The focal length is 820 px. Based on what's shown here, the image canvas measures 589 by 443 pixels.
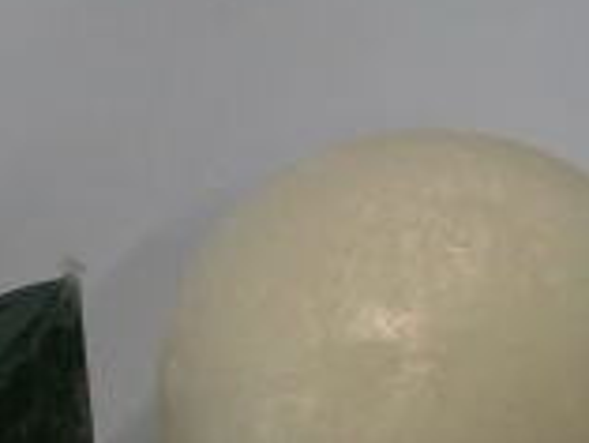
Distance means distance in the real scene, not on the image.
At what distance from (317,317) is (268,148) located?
58mm

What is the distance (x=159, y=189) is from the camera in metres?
0.140

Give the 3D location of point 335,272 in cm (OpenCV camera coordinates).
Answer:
(0.5, 0.6, 9.3)

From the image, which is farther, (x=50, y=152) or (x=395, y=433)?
(x=50, y=152)

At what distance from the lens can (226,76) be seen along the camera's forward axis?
150 millimetres

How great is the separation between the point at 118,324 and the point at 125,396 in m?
0.012

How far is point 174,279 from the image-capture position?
0.132 meters

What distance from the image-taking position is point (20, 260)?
0.135m

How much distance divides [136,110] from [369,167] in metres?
0.062

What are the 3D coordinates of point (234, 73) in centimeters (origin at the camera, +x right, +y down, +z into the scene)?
(-1.1, -2.7, 15.0)

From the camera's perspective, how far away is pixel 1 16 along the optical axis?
0.520ft

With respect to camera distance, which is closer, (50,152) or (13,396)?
(13,396)

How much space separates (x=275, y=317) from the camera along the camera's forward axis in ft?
0.300

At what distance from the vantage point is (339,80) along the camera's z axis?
0.149 meters

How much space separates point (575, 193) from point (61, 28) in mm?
103

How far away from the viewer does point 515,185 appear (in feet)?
0.319

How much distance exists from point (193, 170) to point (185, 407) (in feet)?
0.194

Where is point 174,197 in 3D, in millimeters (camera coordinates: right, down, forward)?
(-20, -4, 139)

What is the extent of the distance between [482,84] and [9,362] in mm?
100

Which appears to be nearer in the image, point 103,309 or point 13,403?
point 13,403

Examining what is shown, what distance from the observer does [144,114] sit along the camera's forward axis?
5.80 inches
